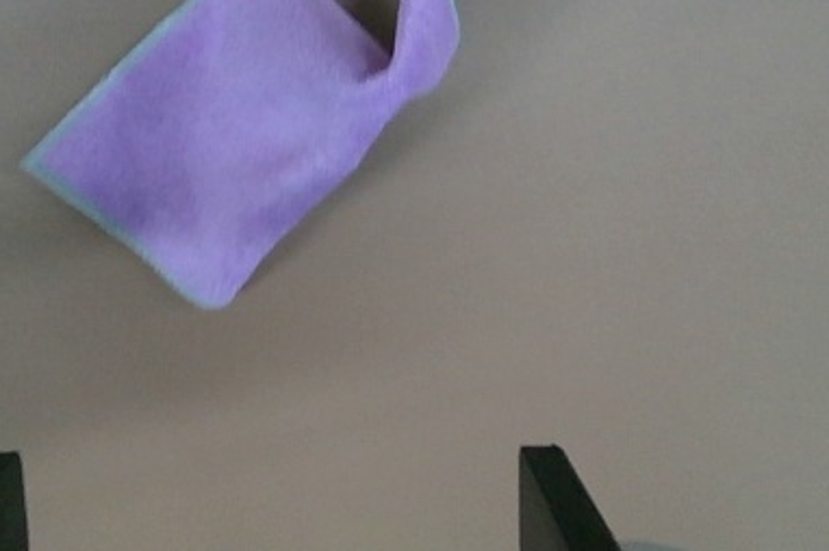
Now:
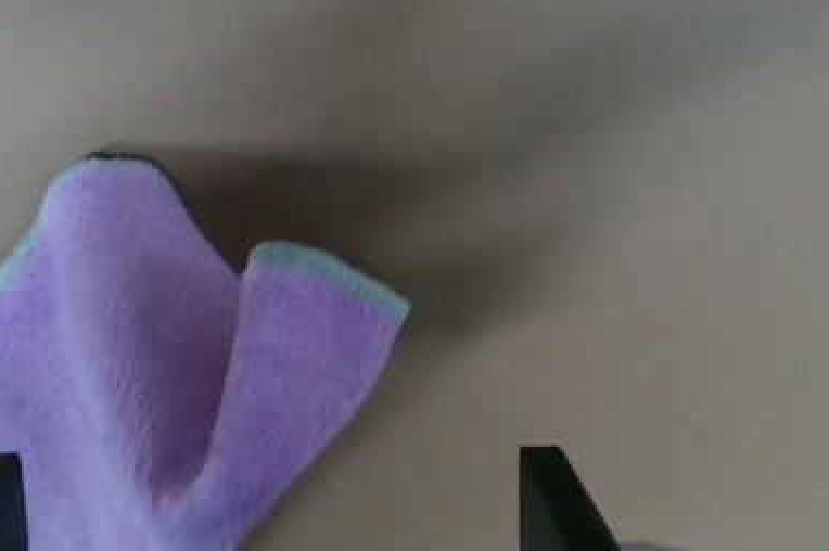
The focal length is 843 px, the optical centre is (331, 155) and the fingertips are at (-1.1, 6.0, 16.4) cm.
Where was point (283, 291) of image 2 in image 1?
out of view
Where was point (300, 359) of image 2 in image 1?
[435, 23]
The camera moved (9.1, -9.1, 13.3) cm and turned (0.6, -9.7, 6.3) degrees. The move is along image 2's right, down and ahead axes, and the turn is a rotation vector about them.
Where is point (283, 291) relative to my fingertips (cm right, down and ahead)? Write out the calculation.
Match in image 1: out of view, so can't triangulate
Depth ≈ 17.3 cm
Right of the camera = (x - centre x) * depth / focal length = (283 - 331) * 17.3 / 843 = -1.0 cm
Down from the camera = (y - centre y) * depth / focal length = (291 - 155) * 17.3 / 843 = 2.8 cm
From the fingertips = (right, down, depth) - fingertips = (-1.0, 2.8, 17.3) - (-1.1, 6.0, 16.4) = (0.1, -3.2, 0.9) cm
Would closing now pinch that exact spot? no
